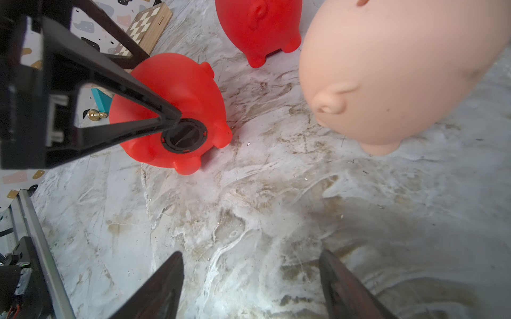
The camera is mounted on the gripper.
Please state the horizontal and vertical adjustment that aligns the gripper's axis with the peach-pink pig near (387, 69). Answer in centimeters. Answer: 6.3 cm to the right, 8.5 cm up
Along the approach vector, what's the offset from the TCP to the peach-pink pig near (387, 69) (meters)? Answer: 0.030 m
